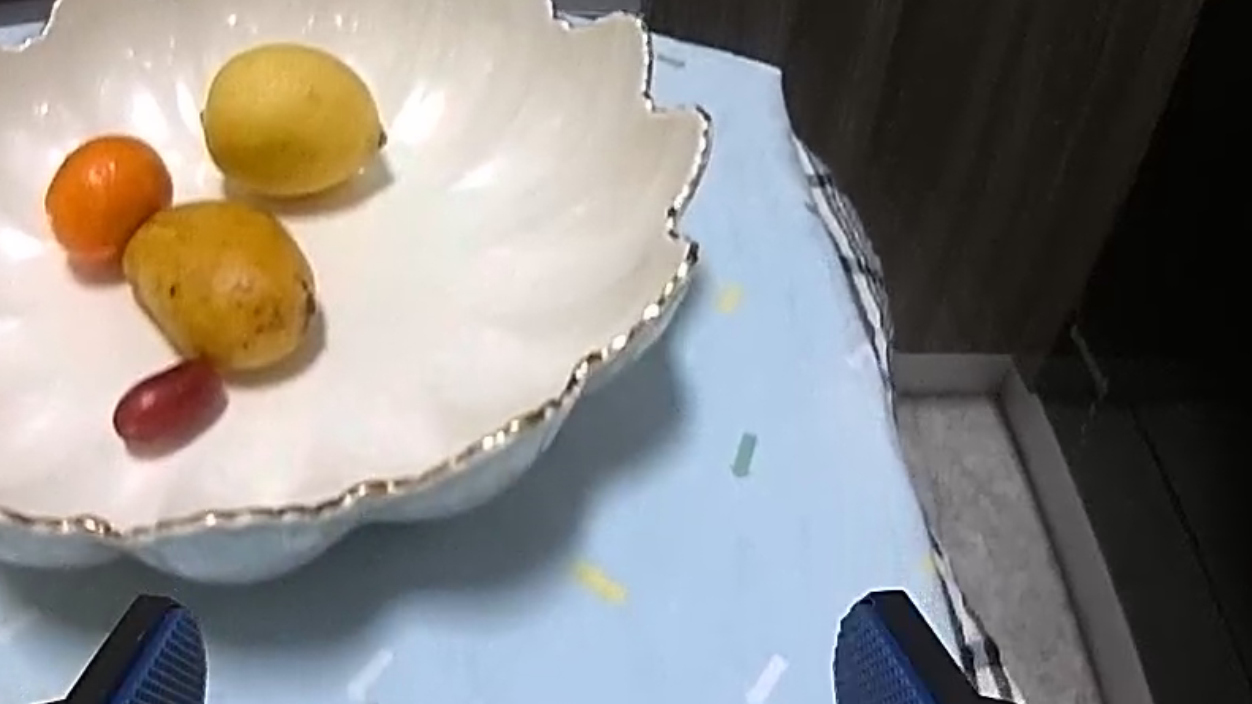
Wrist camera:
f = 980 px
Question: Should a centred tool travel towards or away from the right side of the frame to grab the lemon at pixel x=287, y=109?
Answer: away from

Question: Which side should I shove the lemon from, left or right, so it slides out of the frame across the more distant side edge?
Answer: left

